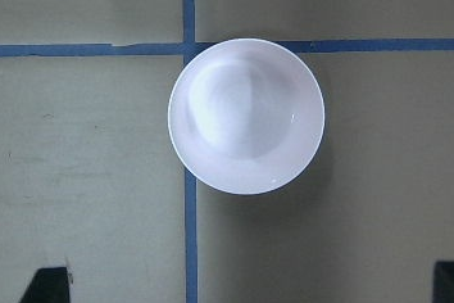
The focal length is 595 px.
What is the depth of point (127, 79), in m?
0.496
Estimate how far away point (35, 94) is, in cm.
49.8
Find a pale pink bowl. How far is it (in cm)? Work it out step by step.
Pixel: (245, 117)
Endpoints: (168, 116), (325, 116)
Size in pixels = 325 − 168 = 157 px
True size ≈ 12.0 cm
Depth = focal length × true size / size in pixels = 595 × 12.0 / 157 = 45.5 cm
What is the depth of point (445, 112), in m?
0.496
